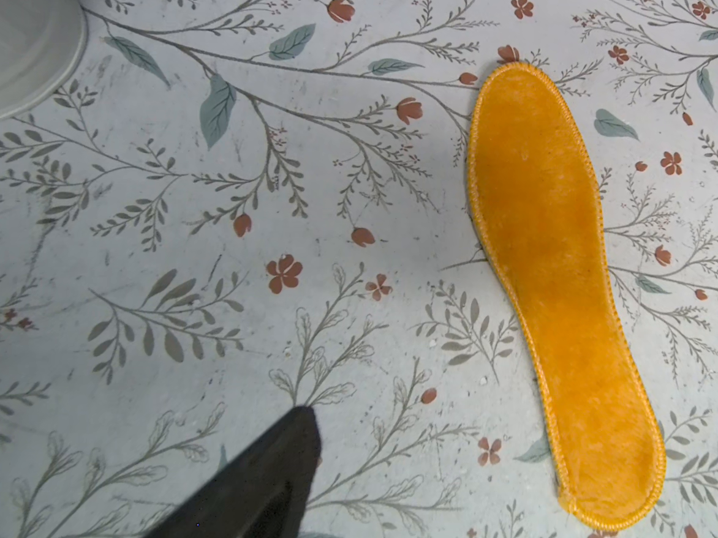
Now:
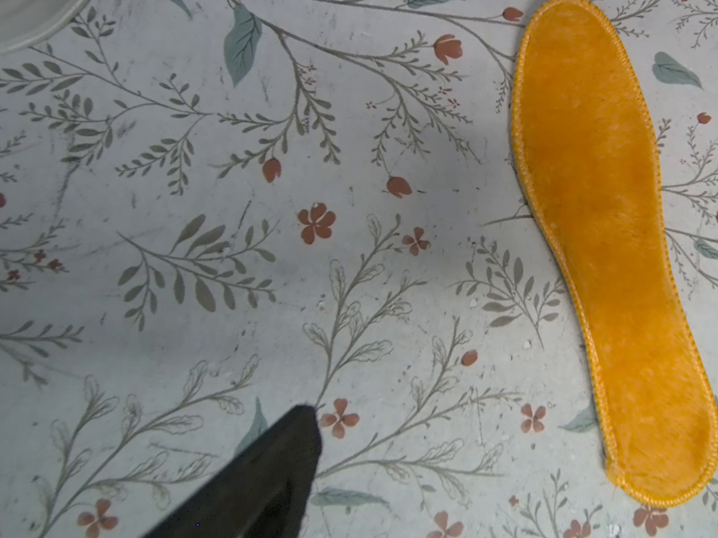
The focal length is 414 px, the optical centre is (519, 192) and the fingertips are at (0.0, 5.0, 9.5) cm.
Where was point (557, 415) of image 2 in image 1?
[512, 447]
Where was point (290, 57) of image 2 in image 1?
[262, 121]
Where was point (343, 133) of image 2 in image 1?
[310, 189]
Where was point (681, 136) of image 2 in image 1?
[621, 183]
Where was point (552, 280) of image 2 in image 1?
[506, 318]
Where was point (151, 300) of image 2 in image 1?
[120, 353]
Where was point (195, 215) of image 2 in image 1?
[167, 270]
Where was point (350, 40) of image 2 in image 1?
[319, 104]
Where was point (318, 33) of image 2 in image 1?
[289, 99]
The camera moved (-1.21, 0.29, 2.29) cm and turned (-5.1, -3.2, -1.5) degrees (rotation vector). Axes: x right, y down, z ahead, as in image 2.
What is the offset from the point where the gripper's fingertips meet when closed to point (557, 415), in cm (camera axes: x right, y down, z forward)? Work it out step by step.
Match in image 1: (512, 447)
Lens distortion: small
Without the rotation = (512, 447) rotated by (5.1, 3.2, 1.5) degrees = (529, 399)
Shift in x = 529 - 557 = -28 px
Pixels from centre = 529 - 519 = 10 px
Depth = (focal length * move right - pixels from centre * move ahead) / shift = (414 * (-1.21) - 10 * 2.29) / (-28) = (-500.94 - 22.9) / (-28) = -523.84 / (-28) = 18.7 cm
Right of the camera ~ 1.7 cm
Down from the camera ~ 9.5 cm
From the fingertips = (right, down, depth) - fingertips = (1.7, 9.5, 18.7) - (0.0, 5.0, 9.5) = (1.7, 4.5, 9.2) cm
If I closed now, would that point be between the fingertips? no
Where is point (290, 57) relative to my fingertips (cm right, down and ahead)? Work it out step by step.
Match in image 1: (262, 121)
Lens distortion: small, but non-square pixels can throw off triangulation
Depth ~ 20.4 cm
Right of the camera ~ -11.3 cm
Down from the camera ~ -6.3 cm
From the fingertips = (right, down, depth) - fingertips = (-11.3, -6.3, 20.4) - (0.0, 5.0, 9.5) = (-11.3, -11.3, 10.9) cm
If I closed now, would that point be between the fingertips? no
